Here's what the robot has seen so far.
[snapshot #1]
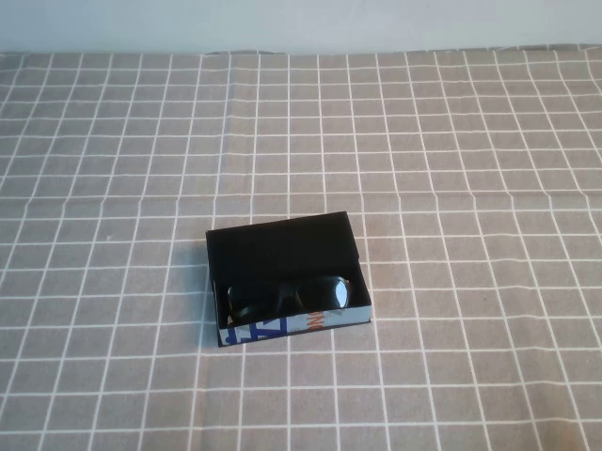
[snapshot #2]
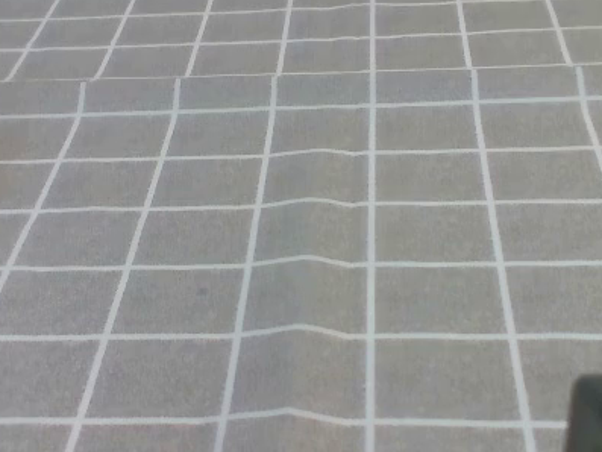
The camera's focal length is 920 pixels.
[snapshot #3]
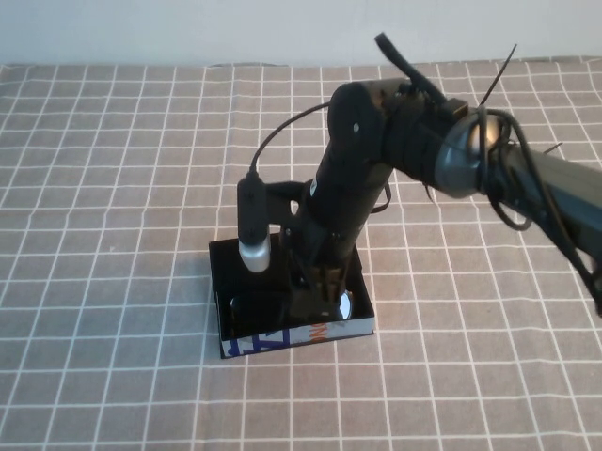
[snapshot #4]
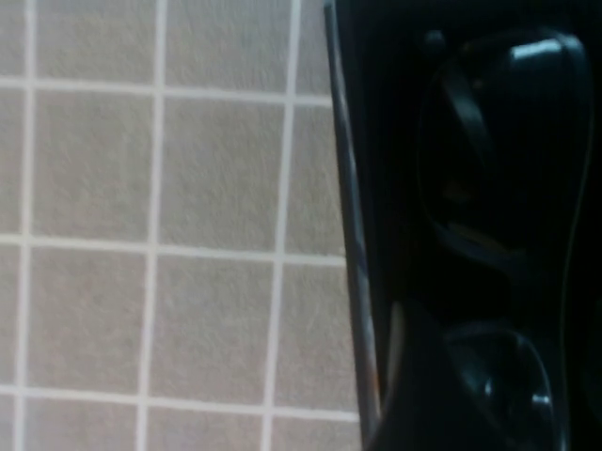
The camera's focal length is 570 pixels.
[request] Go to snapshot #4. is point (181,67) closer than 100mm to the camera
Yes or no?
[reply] No
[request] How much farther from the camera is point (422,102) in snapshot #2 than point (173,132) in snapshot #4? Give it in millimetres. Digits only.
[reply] 292
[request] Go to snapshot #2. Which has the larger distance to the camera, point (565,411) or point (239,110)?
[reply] point (239,110)
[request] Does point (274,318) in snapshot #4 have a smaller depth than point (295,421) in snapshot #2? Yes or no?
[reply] Yes
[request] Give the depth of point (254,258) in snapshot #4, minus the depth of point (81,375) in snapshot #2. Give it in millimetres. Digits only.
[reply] -149
